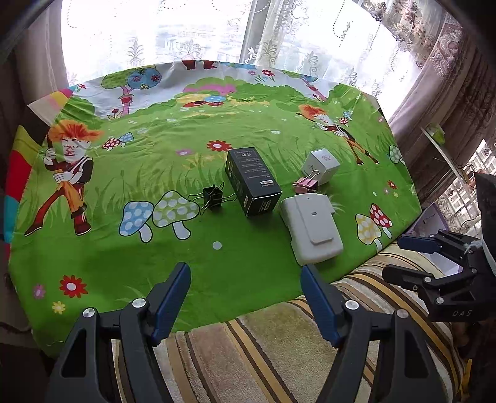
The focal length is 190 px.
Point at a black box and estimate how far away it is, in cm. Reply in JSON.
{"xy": [257, 189], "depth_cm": 21.1}
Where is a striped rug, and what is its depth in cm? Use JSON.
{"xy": [271, 354], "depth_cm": 11.1}
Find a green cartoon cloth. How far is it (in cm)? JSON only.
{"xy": [105, 221], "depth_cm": 19.3}
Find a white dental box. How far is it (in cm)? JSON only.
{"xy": [307, 214], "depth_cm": 21.8}
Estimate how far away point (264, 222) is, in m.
0.236
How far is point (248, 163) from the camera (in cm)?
23.2
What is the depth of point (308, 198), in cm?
23.0
